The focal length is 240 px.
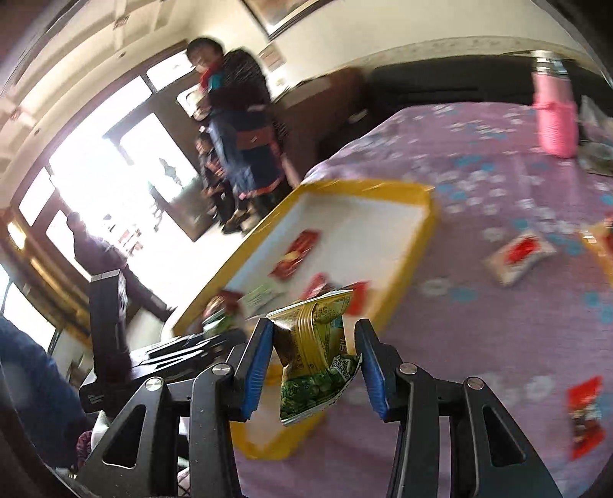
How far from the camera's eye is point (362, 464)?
0.13 meters

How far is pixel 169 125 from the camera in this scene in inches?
86.29

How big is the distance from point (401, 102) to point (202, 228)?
9.284ft

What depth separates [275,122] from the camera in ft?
3.51

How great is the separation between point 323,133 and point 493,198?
138.6 cm

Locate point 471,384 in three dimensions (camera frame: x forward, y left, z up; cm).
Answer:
(6.3, -5.7, -4.4)

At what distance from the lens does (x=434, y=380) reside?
7.1 cm

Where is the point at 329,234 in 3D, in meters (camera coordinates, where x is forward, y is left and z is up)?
(0.319, -0.023, 0.040)

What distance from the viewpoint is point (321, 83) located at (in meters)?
1.23

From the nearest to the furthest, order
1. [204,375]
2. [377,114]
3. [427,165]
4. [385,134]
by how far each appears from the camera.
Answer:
[204,375]
[427,165]
[385,134]
[377,114]

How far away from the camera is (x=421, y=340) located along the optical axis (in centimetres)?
17.6

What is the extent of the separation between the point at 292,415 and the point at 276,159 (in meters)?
1.18

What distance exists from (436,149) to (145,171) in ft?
10.38

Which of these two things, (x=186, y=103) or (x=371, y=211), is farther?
(x=186, y=103)

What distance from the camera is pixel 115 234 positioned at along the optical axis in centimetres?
251.1

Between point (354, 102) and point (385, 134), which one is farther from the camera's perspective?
point (354, 102)

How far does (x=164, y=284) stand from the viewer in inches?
101.37

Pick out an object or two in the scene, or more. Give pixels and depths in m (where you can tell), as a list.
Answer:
- tray (429,218): 0.215 m
- pink-sleeved bottle (555,111)
